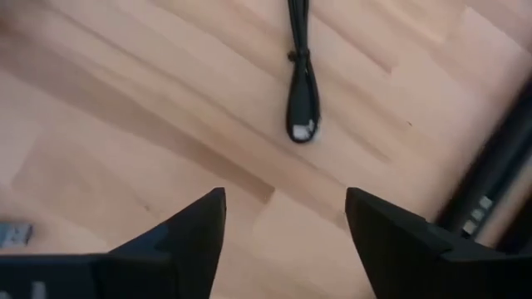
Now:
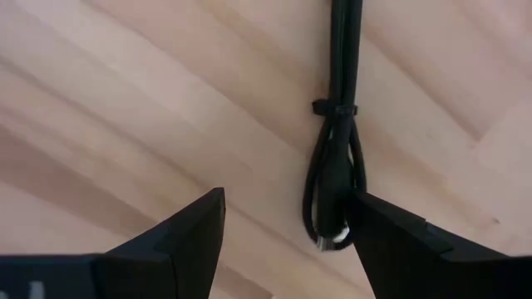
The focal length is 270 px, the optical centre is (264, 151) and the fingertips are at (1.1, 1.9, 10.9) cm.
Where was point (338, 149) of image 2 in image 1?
[300, 77]
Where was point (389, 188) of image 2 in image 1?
[338, 103]
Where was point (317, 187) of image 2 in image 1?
[291, 103]
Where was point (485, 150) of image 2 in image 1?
[394, 79]
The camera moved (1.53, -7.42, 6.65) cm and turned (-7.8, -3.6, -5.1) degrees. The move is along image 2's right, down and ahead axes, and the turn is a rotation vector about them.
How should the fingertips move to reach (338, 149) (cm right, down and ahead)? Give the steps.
Same point in image 1: (300, 77)
Lens distortion: small
Without the rotation = (300, 77) rotated by (7.8, 3.6, 5.1) degrees = (328, 39)
Disparity in y = 39 - 149 = -110 px
Pixels from centre = 39 - 151 = -112 px
Depth = (focal length × move down - pixels from centre × move ahead) / disparity = (270 × (-7.42) - (-112) × 6.65) / (-110) = (-2003.4 - (-744.8)) / (-110) = -1258.6 / (-110) = 11.4 cm
Right of the camera = (x - centre x) × depth / focal length = (338 - 264) × 11.4 / 270 = 3.1 cm
Down from the camera = (y - centre y) × depth / focal length = (149 - 151) × 11.4 / 270 = -0.1 cm
From the fingertips = (right, down, depth) - fingertips = (3.1, -0.1, 11.4) - (1.1, 1.9, 10.9) = (2.0, -2.0, 0.5) cm
Between the fingers? maybe
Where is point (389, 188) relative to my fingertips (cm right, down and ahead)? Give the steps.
Same point in image 1: (338, 103)
Lens distortion: small
Without the rotation = (338, 103) rotated by (7.8, 3.6, 5.1) degrees = (365, 71)
Disparity in y = 71 - 188 = -117 px
Pixels from centre = 71 - 151 = -80 px
Depth = (focal length × move down - pixels from centre × move ahead) / disparity = (270 × (-7.42) - (-80) × 6.65) / (-117) = (-2003.4 - (-532)) / (-117) = -1471.4 / (-117) = 12.6 cm
Right of the camera = (x - centre x) × depth / focal length = (389 - 264) × 12.6 / 270 = 5.8 cm
Down from the camera = (y - centre y) × depth / focal length = (188 - 151) × 12.6 / 270 = 1.7 cm
From the fingertips = (right, down, depth) - fingertips = (5.8, 1.7, 12.6) - (1.1, 1.9, 10.9) = (4.7, -0.2, 1.7) cm
Between the fingers? no
